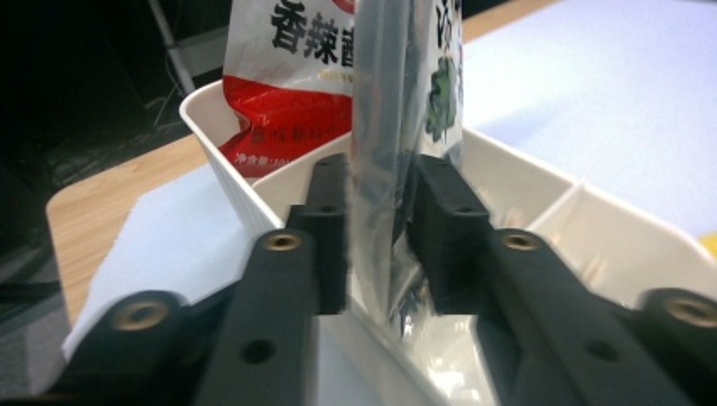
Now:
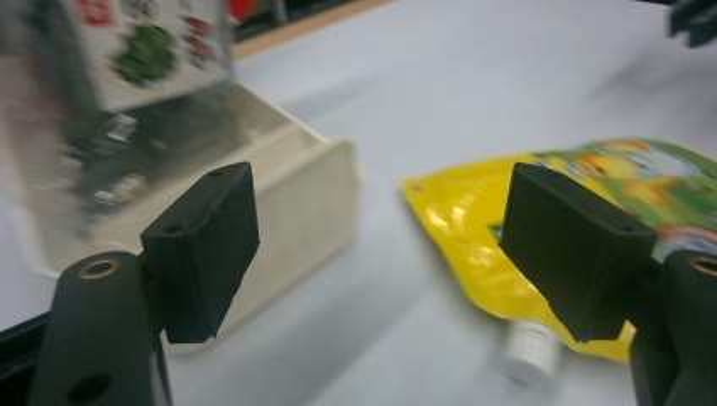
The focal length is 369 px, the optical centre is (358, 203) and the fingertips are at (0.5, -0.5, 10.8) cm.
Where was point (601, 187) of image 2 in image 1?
out of view
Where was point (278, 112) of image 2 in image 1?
[505, 152]
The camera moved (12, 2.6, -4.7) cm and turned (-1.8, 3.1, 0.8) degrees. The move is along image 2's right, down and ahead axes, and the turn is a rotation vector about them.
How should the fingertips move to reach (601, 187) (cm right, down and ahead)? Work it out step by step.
Same point in image 1: out of view, so can't triangulate
Estimated depth ≈ 23.2 cm
Right of the camera ≈ 15.5 cm
Down from the camera ≈ -1.0 cm
Offset = (right, down, depth) - fingertips = (15.5, -1.0, 23.2) - (0.5, -0.5, 10.8) = (15.0, -0.5, 12.4) cm
Between the fingers? no
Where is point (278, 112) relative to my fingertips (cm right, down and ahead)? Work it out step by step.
Same point in image 1: (505, 152)
Lens distortion: small
Corrected for the turn = (505, 152) rotated by (1.8, -3.1, -0.8) degrees = (482, 139)
Parallax in x = 482 - 278 = 204 px
Pixels from centre = 482 - 358 = 124 px
Depth = (focal length × move right - pixels from centre × move ahead) / parallax = (369 × 12 - 124 × (-4.7)) / 204 = (4428 - (-582.8)) / 204 = 5010.8 / 204 = 24.6 cm
Right of the camera = (x - centre x) × depth / focal length = (278 - 358) × 24.6 / 369 = -5.3 cm
Down from the camera = (y - centre y) × depth / focal length = (112 - 203) × 24.6 / 369 = -6.1 cm
Offset = (right, down, depth) - fingertips = (-5.3, -6.1, 24.6) - (0.5, -0.5, 10.8) = (-5.8, -5.6, 13.8) cm
Between the fingers? no
